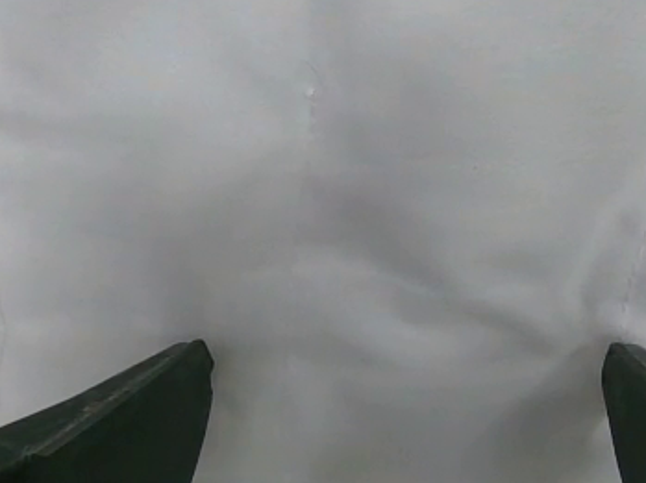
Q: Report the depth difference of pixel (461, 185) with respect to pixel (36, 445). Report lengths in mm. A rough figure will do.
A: around 38 millimetres
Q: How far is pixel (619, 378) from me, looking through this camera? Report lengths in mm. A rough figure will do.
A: around 132 millimetres
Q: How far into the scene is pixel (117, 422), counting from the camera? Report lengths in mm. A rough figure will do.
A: around 113 millimetres
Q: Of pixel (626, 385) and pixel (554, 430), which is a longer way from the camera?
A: pixel (554, 430)
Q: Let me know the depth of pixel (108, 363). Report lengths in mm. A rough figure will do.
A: around 160 millimetres
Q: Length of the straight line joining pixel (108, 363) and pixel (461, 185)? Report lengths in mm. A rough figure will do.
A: around 84 millimetres
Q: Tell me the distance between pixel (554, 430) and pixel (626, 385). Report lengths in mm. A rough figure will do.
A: around 29 millimetres
